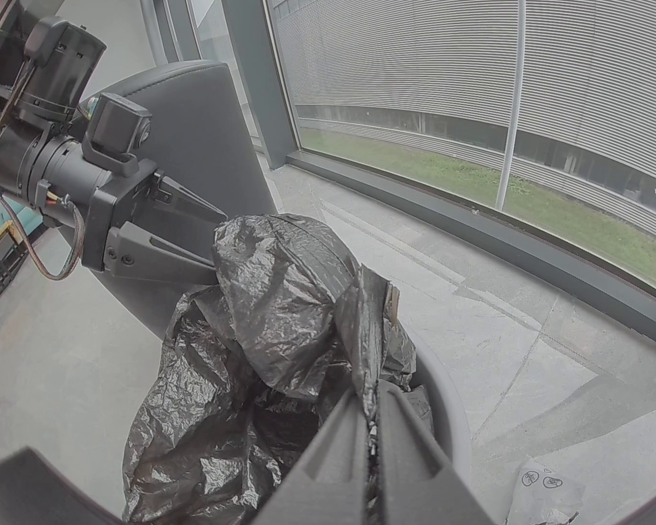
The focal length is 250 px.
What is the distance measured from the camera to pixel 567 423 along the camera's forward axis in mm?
219

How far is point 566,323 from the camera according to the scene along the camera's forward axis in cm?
31.6

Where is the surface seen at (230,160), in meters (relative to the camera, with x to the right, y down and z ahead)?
(-0.133, -0.133, 0.314)

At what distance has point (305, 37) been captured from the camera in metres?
0.663

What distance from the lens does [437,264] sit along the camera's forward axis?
0.498 meters

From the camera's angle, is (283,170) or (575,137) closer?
(575,137)

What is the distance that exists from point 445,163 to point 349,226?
0.979 feet

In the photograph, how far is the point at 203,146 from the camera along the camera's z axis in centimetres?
27.2

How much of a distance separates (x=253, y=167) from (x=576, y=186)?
1.876 ft

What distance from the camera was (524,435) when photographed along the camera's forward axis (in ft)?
0.781

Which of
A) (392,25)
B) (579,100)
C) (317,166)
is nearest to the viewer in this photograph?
(579,100)

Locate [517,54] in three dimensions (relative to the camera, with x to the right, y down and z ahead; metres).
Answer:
(0.317, -0.367, 0.272)

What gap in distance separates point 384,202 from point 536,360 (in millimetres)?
544

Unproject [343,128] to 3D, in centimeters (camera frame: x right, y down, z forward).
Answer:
(4.1, -45.5, 78.6)

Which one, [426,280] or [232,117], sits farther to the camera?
[426,280]

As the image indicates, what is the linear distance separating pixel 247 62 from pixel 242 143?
769 millimetres

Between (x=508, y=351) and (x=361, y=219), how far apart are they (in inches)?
18.81

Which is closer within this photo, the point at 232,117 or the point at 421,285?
the point at 232,117

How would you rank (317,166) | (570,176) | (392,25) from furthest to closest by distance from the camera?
(317,166) → (392,25) → (570,176)

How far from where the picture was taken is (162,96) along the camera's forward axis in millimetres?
206

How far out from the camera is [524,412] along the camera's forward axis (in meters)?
0.259

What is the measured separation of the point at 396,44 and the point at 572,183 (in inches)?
19.52

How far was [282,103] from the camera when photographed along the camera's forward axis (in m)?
0.947
